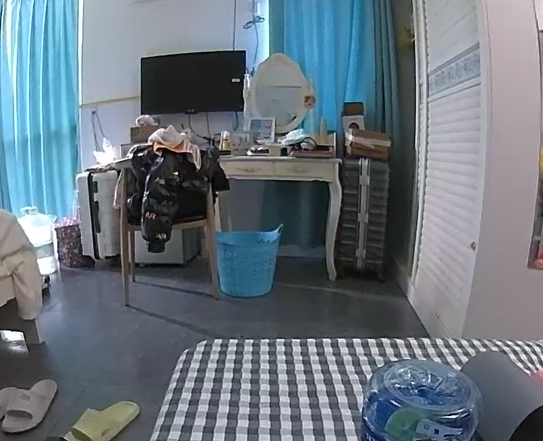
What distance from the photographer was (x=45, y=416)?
1.019 m

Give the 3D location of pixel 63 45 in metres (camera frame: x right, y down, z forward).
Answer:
(-1.615, -1.548, 2.912)

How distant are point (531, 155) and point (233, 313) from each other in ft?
4.677

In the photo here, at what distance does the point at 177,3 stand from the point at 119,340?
2378mm

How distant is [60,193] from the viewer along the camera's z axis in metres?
3.103

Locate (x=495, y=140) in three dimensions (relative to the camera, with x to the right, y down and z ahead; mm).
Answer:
(687, -286, 1149)

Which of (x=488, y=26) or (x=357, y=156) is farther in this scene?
(x=357, y=156)

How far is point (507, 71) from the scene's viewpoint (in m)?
1.107

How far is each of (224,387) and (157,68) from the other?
2756 mm

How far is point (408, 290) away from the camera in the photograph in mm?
2157

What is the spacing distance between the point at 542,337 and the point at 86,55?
3327mm

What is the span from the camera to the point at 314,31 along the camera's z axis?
264.3 centimetres

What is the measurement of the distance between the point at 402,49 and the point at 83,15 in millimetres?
2337

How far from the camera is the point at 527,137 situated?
1131mm

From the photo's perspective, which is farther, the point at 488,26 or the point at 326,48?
the point at 326,48

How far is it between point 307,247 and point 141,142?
127.5 cm

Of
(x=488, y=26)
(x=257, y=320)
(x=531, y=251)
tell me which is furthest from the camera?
(x=257, y=320)

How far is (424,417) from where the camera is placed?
0.588 feet

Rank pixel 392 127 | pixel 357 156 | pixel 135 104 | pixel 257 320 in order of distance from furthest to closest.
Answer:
pixel 135 104 > pixel 392 127 > pixel 357 156 > pixel 257 320

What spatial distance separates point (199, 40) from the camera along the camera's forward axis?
2713mm

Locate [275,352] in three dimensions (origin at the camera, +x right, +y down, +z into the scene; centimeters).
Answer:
(0.5, 14.9, 45.7)

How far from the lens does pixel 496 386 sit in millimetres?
290

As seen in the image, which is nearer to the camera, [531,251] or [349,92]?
[531,251]
